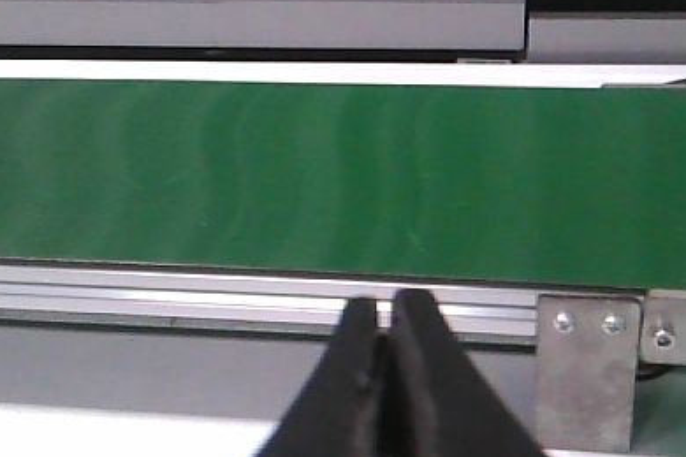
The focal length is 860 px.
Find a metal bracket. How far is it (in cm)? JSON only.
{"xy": [588, 336], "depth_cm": 29.4}
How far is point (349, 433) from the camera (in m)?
0.080
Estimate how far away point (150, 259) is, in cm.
31.5
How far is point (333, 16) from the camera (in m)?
0.617
